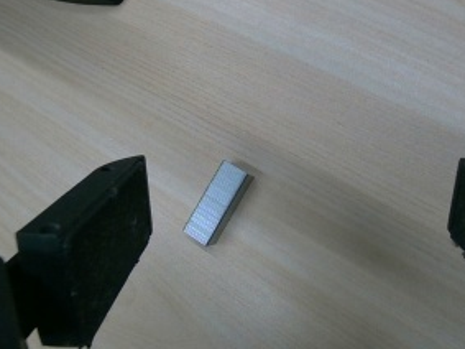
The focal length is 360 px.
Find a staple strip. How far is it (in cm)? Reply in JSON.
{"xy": [219, 201], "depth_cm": 14.5}
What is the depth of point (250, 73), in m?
0.163
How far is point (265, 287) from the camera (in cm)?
14.6
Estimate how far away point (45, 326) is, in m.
0.064
